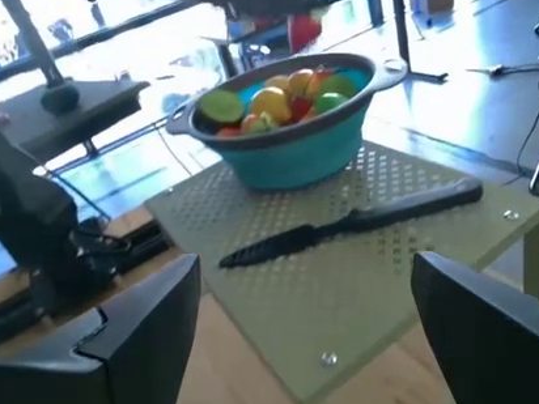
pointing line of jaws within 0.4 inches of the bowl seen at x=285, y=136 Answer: no
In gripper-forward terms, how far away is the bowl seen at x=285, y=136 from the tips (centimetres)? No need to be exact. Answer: 24
